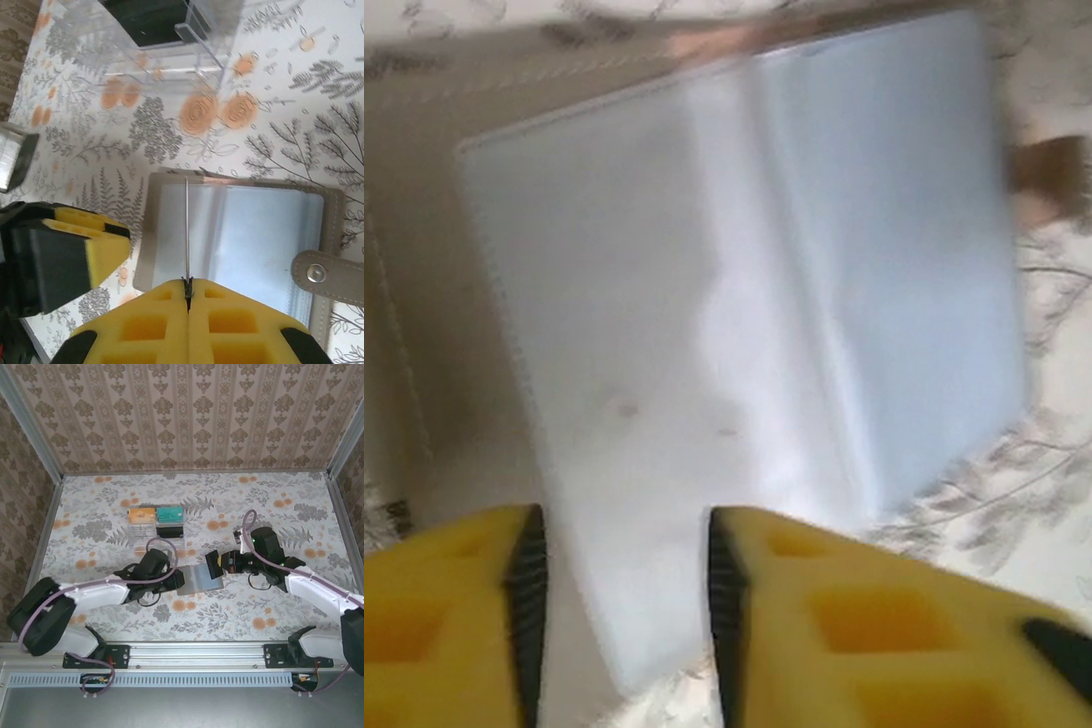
1. what in-plane offset gets the end effector aligned with the holder located at <756, 282> in the wrist cam view
Needs 2.3 cm right and 0.7 cm up to point at the holder located at <756, 282>.
2. Give the along-axis distance from the fingertip plane to the holder located at <756, 282>.
Looks like 5.3 cm.
